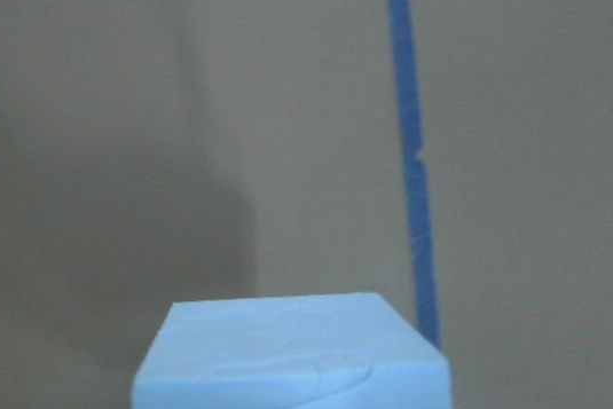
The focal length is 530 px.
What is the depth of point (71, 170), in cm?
20.6
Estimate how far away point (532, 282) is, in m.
0.23
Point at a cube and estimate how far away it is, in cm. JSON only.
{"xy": [291, 367], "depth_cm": 11.1}
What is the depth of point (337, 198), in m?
0.22
